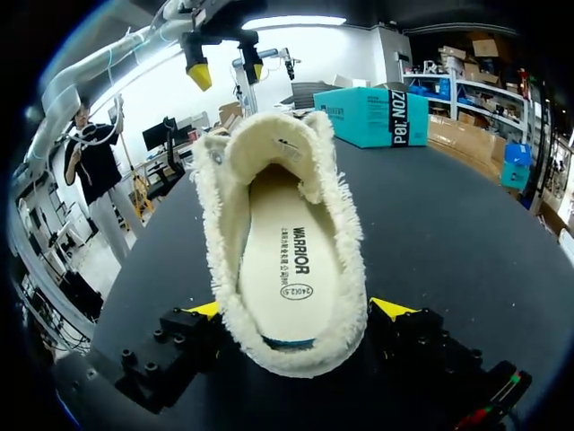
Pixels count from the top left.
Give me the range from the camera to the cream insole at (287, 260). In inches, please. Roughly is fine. 4 in.
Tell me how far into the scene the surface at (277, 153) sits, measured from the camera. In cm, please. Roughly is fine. 12 cm.
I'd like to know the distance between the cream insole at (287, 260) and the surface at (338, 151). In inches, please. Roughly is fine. 14 in.
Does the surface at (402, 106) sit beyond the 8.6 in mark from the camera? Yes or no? Yes.
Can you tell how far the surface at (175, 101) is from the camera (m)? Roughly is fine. 2.22 m.
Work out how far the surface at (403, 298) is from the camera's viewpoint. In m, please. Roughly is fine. 0.11 m.
